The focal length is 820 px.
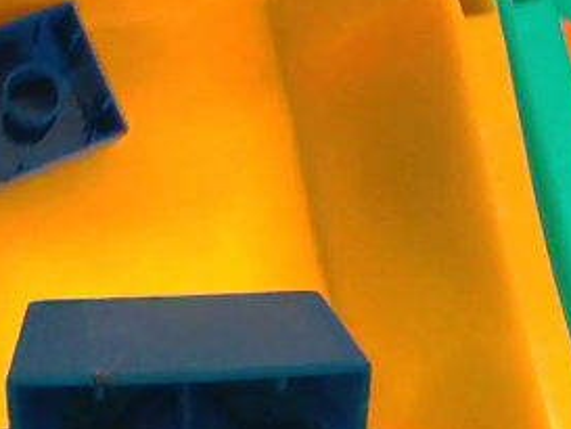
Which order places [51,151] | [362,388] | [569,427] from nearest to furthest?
[362,388], [569,427], [51,151]

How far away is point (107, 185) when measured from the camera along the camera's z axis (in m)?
0.193

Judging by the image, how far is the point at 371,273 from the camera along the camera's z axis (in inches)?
7.44

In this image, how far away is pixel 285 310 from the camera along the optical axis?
0.081 metres

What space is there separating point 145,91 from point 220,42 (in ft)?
0.077

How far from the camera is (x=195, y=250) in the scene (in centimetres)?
20.1

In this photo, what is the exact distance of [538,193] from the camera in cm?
14.7

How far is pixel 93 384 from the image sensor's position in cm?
6.7

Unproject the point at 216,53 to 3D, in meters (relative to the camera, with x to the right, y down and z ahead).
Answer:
(-0.018, -0.041, 0.205)

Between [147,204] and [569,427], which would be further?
[147,204]

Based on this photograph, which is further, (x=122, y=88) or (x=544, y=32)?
(x=122, y=88)

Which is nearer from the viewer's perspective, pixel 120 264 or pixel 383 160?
pixel 383 160

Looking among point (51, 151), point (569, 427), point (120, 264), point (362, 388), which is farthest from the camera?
point (120, 264)

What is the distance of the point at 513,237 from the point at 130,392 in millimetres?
89

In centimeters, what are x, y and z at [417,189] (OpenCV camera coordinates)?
(2.5, -0.5, 16.3)

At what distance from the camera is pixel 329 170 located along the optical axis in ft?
0.648

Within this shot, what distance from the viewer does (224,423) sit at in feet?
0.241

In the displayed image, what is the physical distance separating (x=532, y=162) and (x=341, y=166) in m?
0.053

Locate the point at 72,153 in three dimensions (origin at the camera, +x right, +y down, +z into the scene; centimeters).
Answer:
(-4.5, -1.3, 16.8)

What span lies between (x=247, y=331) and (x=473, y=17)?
88 mm

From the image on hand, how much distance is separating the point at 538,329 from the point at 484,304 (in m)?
0.010

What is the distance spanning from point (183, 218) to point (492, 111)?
8.4cm

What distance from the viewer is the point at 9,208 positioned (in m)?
0.185
